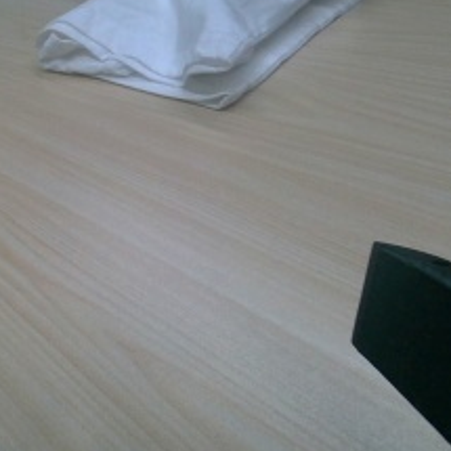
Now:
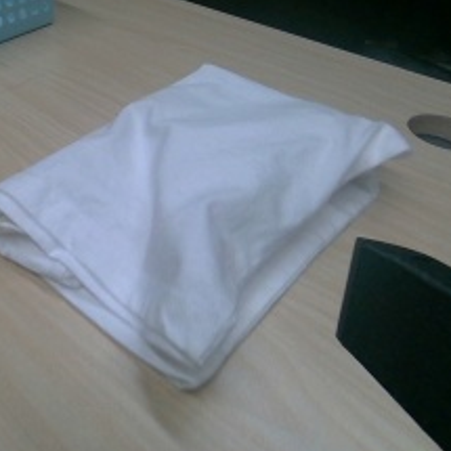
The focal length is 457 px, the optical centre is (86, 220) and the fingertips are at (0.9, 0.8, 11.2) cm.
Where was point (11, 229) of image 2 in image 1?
[69, 45]
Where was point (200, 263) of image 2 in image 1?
[219, 11]
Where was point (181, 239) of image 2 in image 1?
[202, 7]
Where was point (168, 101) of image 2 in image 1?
out of view
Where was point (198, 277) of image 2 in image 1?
[219, 19]
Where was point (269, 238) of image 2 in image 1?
[272, 11]
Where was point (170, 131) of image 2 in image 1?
out of view
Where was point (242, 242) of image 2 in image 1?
[250, 15]
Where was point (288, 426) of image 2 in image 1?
[303, 113]
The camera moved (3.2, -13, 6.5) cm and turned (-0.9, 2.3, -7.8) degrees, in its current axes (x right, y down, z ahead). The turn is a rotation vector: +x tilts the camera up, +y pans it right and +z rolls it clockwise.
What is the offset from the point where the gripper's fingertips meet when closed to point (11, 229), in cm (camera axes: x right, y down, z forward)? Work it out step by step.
In image 1: (69, 45)
Lens distortion: small
With the camera's turn undone = (69, 45) rotated by (0.9, -2.3, 7.8) degrees = (75, 35)
Parallax in y = 35 - 229 = -194 px
Pixels from centre = 35 - 220 = -185 px
Depth = (focal length × move down - pixels from centre × move ahead) / parallax = (457 × (-13) - (-185) × 6.5) / (-194) = (-5941 - (-1202.5)) / (-194) = -4738.5 / (-194) = 24.4 cm
Right of the camera = (x - centre x) × depth / focal length = (11 - 86) × 24.4 / 457 = -4.0 cm
Down from the camera = (y - centre y) × depth / focal length = (229 - 220) × 24.4 / 457 = 0.5 cm
From the fingertips = (right, down, depth) - fingertips = (-4.0, 0.5, 24.4) - (0.9, 0.8, 11.2) = (-4.9, -0.3, 13.2) cm
If I closed now, would that point be between the fingertips? no
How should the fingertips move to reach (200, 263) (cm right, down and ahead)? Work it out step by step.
In image 1: (219, 11)
Lens distortion: small
With the camera's turn undone = (219, 11) rotated by (0.9, -2.3, 7.8) degrees = (228, 24)
Parallax in y = 24 - 263 = -239 px
Pixels from centre = 24 - 220 = -196 px
Depth = (focal length × move down - pixels from centre × move ahead) / parallax = (457 × (-13) - (-196) × 6.5) / (-239) = (-5941 - (-1274)) / (-239) = -4667 / (-239) = 19.5 cm
Right of the camera = (x - centre x) × depth / focal length = (200 - 86) × 19.5 / 457 = 4.9 cm
Down from the camera = (y - centre y) × depth / focal length = (263 - 220) × 19.5 / 457 = 1.8 cm
From the fingertips = (right, down, depth) - fingertips = (4.9, 1.8, 19.5) - (0.9, 0.8, 11.2) = (4.0, 1.0, 8.3) cm
If I closed now, would that point be between the fingertips? no
